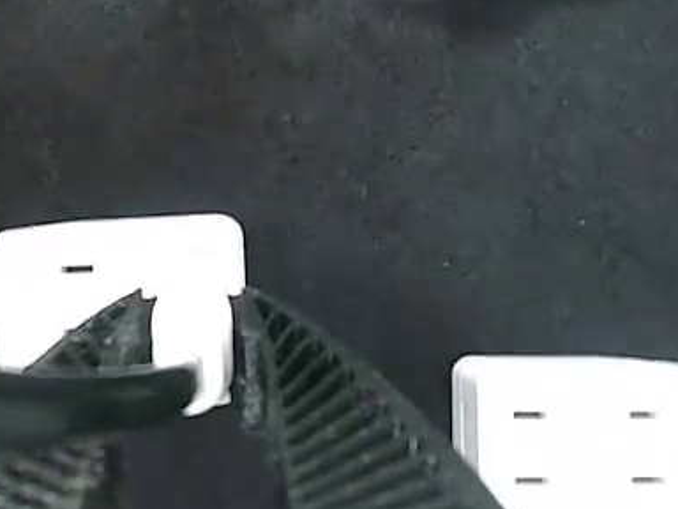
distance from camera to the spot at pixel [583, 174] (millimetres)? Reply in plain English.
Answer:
It's about 172 mm away.
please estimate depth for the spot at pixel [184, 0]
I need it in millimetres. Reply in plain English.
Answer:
166 mm.
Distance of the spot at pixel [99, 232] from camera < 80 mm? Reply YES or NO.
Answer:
NO.
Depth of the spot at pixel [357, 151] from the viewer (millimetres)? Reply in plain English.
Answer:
It's about 169 mm away.
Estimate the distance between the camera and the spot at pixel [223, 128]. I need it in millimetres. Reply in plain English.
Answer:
Its depth is about 167 mm.
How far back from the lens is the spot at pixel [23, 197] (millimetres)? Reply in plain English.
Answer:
Somewhere near 164 mm.
